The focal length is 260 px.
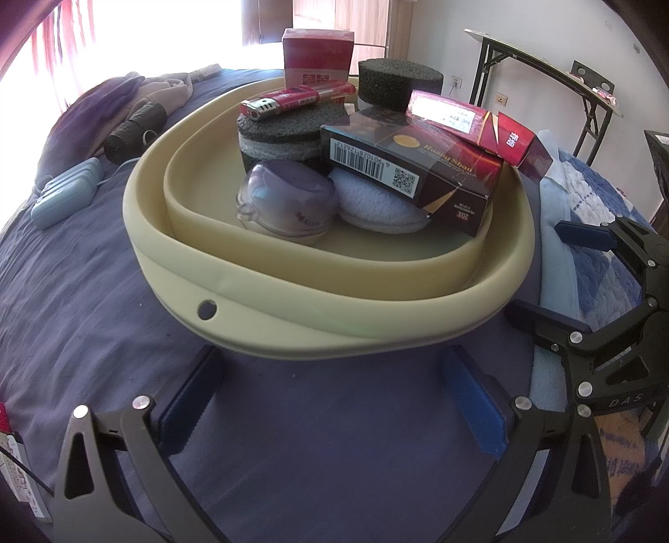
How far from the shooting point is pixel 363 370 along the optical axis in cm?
11.0

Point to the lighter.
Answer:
(297, 100)

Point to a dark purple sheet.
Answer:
[84, 292]

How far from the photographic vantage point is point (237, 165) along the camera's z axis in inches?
6.06

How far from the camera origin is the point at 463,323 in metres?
0.068

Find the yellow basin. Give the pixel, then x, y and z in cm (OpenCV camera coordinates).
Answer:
(334,329), at (0.1, 1.6, 7.0)

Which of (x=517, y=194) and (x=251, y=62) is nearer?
(x=517, y=194)

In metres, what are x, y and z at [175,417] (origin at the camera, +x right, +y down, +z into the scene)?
(-0.048, 0.045, 0.061)

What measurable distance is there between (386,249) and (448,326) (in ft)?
0.182

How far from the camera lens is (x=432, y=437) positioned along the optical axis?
0.306 feet

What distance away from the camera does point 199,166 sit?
14.3 cm

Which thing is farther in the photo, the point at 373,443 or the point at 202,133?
the point at 202,133

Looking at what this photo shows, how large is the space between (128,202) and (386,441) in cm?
16.0

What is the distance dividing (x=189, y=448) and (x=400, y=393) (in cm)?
10.0

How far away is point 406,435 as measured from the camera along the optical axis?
94mm

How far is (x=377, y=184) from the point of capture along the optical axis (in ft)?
0.348

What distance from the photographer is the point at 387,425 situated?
0.097 m

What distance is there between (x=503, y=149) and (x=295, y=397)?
0.507ft

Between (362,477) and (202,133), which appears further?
(202,133)

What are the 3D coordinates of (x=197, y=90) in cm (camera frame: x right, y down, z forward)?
(-22.4, -30.8, 31.0)

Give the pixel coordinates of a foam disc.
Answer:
(284, 129)
